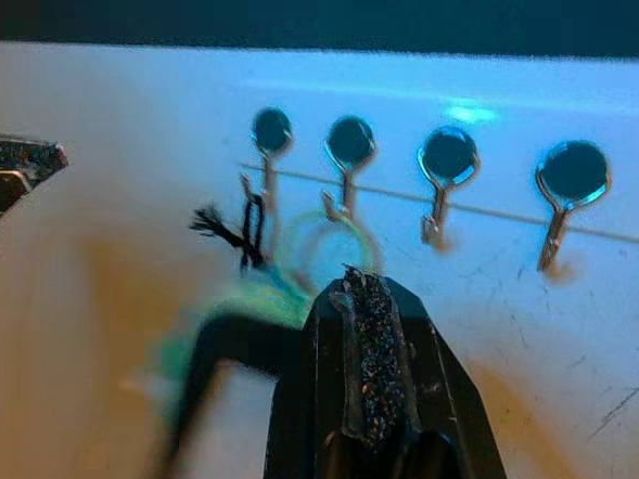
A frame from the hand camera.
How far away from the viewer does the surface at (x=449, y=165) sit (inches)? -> 6 in
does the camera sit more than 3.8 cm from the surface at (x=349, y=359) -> Yes
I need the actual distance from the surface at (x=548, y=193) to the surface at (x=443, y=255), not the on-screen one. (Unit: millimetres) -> 42 mm
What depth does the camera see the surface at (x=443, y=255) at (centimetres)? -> 17 cm
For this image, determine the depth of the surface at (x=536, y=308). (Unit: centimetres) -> 15 cm
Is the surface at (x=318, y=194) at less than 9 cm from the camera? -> No
